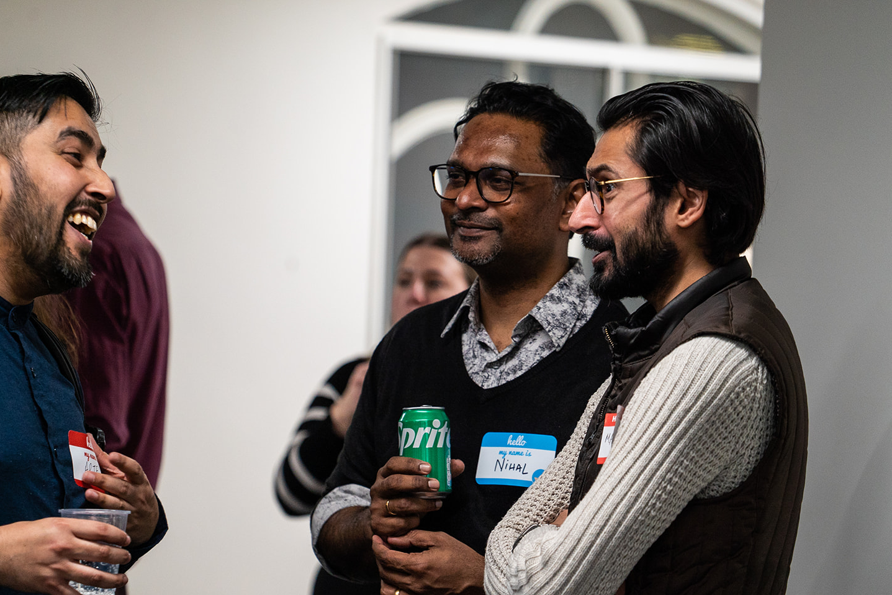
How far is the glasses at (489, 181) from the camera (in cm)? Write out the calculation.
Edges: (430, 171), (565, 177)
Actual size ≈ 17.5 cm
Size in pixels = √((565 − 430)² + (177 − 171)²) = 135 px
Focal length ≈ 4930 px
Distance = focal length × actual size / size in pixels = 4930 × 17.5 / 135 = 639.1 cm
